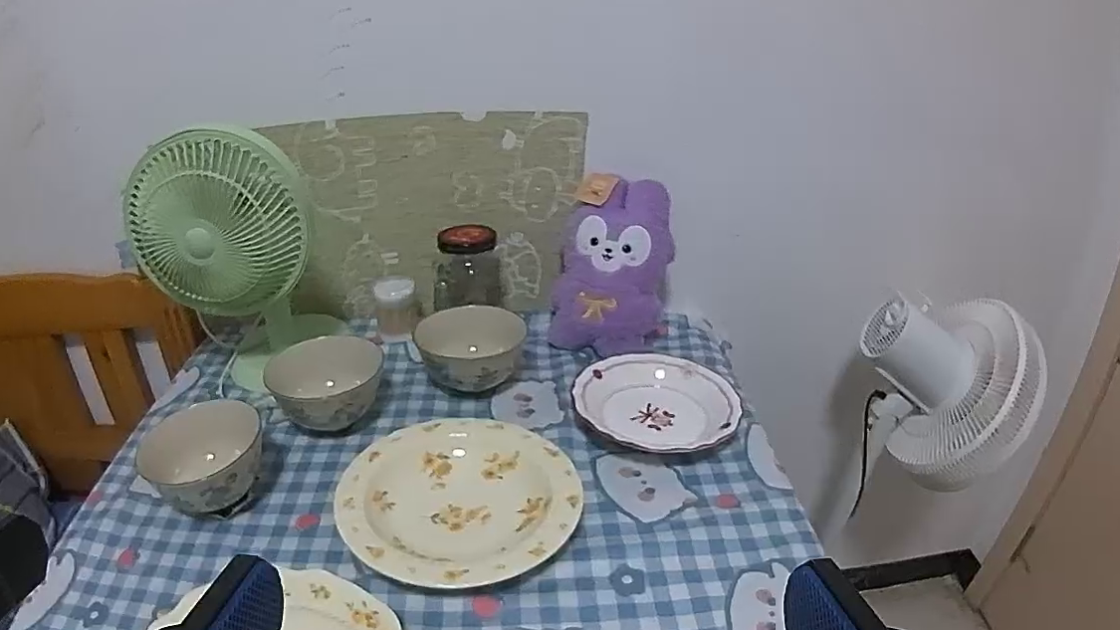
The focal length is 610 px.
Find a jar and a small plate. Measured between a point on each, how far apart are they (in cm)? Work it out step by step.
Jar: pixel (467, 263), depth ≈ 70.3 cm
Small plate: pixel (450, 502), depth ≈ 52.5 cm
Gap across the image ≈ 24.5 cm
Depth gap = 70.3 − 52.5 = 17.8 cm
Distance = √(gap across the image² + depth gap²) = √(24.5² + 17.8²) = 30.3 cm
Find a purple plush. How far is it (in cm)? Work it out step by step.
Position in the image: (616, 245)
Edges: (563, 255), (664, 276)
Span in the image = √((664 − 563)² + (276 − 255)²) = 103 px
Actual span ≈ 12.3 cm
Depth = focal length × actual span / span in the image = 610 × 12.3 / 103 = 72.8 cm
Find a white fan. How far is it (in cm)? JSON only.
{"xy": [965, 366], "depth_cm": 66.9}
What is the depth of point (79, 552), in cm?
44.6
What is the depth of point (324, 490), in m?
0.544
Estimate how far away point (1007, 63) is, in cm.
61.6
